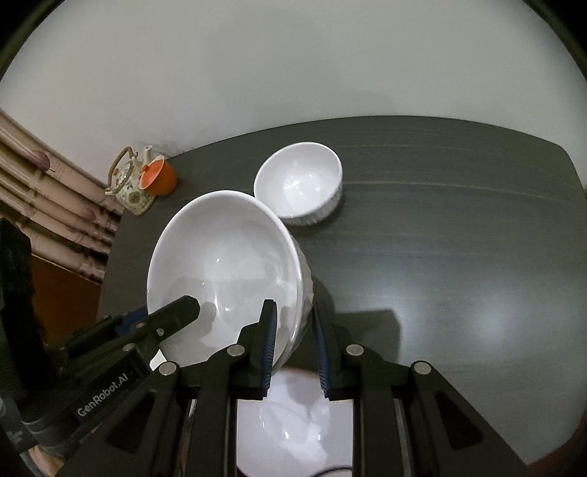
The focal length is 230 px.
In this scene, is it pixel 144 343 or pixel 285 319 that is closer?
pixel 144 343

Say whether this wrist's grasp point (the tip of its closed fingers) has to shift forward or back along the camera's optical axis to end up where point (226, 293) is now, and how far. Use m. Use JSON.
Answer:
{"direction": "forward", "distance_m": 0.029}

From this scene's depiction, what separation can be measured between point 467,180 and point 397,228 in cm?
13.8

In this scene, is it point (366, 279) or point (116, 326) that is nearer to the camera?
point (116, 326)

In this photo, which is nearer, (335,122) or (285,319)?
(285,319)

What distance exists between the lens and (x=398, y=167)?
0.279 meters

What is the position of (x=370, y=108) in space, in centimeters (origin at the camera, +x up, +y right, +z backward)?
(23.4, 13.2, -31.1)

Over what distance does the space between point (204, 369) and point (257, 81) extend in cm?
39.4

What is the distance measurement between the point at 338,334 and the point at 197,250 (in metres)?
0.108

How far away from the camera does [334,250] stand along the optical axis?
27.5 cm

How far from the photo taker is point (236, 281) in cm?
15.7

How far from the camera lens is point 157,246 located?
130mm

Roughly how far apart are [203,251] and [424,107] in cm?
38.7

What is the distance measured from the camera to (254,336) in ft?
0.296

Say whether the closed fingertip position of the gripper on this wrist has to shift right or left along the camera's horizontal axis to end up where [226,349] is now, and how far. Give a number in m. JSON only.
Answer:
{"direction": "left", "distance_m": 0.026}

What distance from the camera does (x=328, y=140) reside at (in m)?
0.339

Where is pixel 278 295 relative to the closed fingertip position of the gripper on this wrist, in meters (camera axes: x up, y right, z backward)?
(0.005, -0.010, -0.018)

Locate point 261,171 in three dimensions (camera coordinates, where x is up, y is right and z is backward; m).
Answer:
(0.098, -0.040, -0.276)

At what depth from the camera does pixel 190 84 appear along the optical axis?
0.986 ft

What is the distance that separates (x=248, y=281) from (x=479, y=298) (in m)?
0.251

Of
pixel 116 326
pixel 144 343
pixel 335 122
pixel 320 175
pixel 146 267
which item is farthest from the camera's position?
pixel 146 267

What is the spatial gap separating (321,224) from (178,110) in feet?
1.252

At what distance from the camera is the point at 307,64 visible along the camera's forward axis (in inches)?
10.05

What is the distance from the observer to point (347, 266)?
0.860 feet

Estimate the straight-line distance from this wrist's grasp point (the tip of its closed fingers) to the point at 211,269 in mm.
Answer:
68

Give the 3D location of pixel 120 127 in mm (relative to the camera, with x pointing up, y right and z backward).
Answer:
(313, -444, -395)

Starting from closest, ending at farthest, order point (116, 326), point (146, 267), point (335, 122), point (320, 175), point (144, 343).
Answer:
point (144, 343) < point (116, 326) < point (320, 175) < point (335, 122) < point (146, 267)
